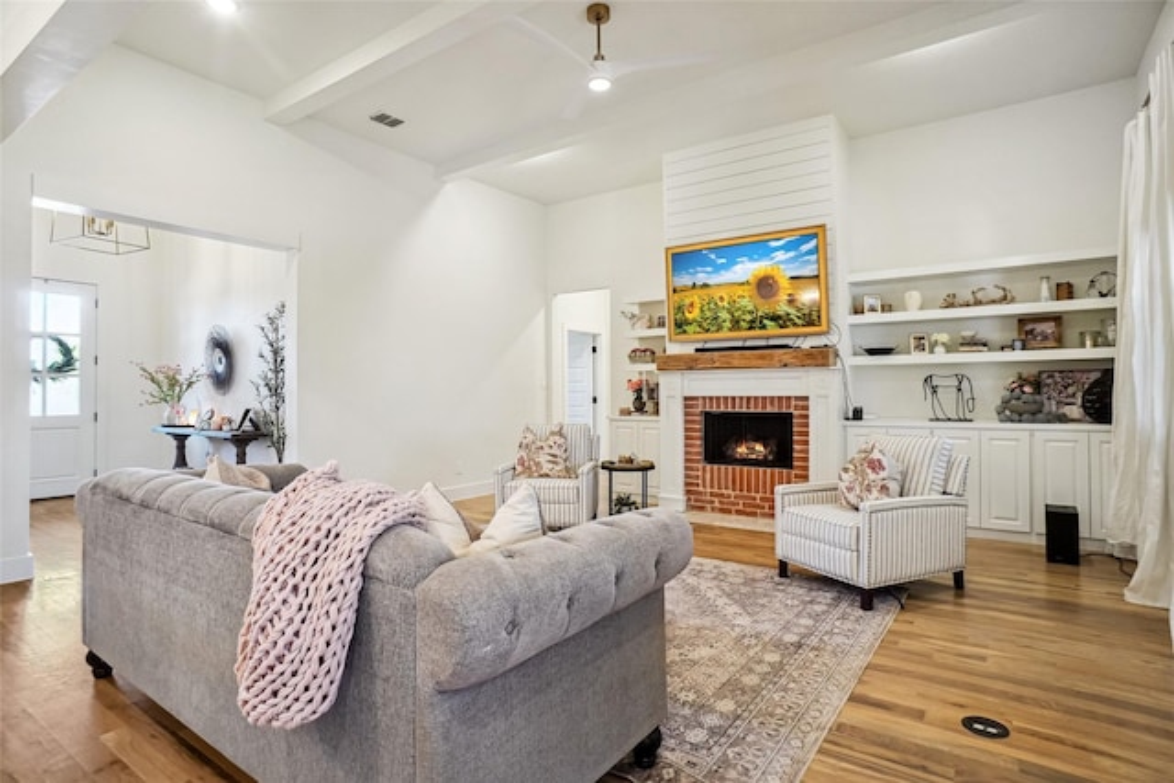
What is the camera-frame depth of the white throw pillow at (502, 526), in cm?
179.2
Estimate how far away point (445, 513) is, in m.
1.80
